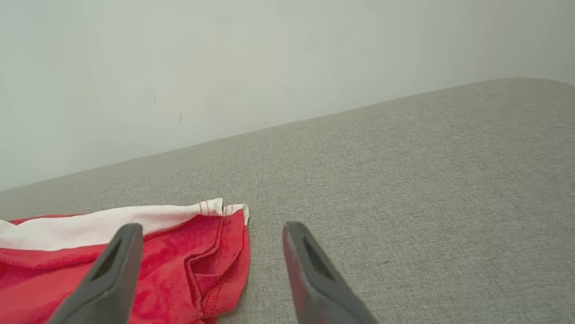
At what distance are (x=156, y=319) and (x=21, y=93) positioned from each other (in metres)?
0.515

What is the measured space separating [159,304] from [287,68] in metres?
0.434

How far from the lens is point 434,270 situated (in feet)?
0.730

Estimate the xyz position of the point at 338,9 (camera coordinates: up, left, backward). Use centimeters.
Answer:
(21.1, -6.9, -52.9)

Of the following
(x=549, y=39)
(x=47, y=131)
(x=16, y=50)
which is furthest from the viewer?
(x=549, y=39)

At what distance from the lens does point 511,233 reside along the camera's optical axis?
0.793 ft

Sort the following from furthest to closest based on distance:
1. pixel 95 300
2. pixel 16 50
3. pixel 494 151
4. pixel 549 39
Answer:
1. pixel 549 39
2. pixel 16 50
3. pixel 494 151
4. pixel 95 300

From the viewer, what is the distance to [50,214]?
0.333 m

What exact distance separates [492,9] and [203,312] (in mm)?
577

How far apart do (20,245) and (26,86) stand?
1.261 feet

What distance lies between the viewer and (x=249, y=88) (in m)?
0.559

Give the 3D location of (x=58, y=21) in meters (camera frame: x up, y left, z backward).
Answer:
(0.206, 0.328, -0.471)

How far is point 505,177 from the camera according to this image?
0.290 metres

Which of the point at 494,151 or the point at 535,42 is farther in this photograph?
the point at 535,42

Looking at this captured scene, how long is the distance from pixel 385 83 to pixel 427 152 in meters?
0.278

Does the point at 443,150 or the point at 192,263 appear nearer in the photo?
the point at 192,263

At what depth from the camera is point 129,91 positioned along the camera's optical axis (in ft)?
1.740

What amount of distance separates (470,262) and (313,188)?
4.90 inches

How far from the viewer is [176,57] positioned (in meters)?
0.521

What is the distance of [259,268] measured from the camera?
0.234 metres

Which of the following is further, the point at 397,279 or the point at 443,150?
the point at 443,150

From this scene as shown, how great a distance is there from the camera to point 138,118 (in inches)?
21.75

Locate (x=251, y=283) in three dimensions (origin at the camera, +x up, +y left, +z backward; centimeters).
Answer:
(-7.9, 2.3, -22.4)
